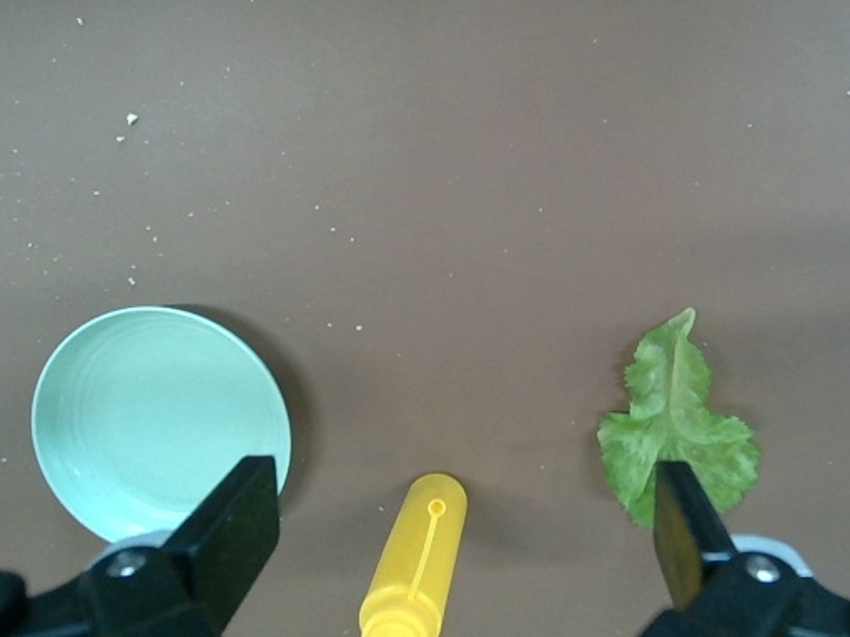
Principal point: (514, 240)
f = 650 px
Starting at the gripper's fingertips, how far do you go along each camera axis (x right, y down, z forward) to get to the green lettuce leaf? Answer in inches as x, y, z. (4.9, 3.0, 12.4)
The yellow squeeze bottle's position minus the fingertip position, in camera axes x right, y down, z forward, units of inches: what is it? (-2.0, 5.7, 7.8)
